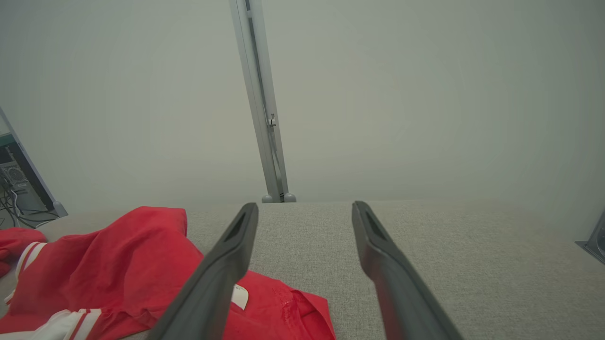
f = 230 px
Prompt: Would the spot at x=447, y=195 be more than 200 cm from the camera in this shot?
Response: No.

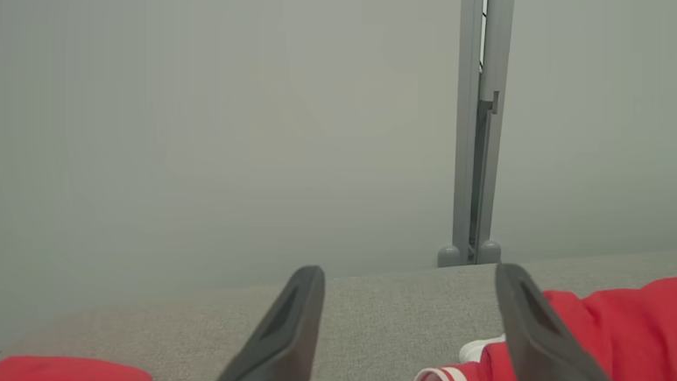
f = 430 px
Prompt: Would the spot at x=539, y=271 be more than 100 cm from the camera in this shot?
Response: No.

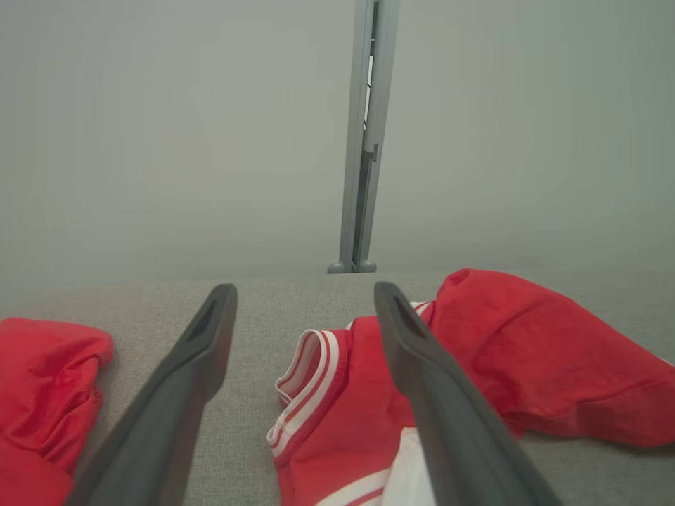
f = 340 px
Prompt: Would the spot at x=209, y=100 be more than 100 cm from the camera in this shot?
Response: No.

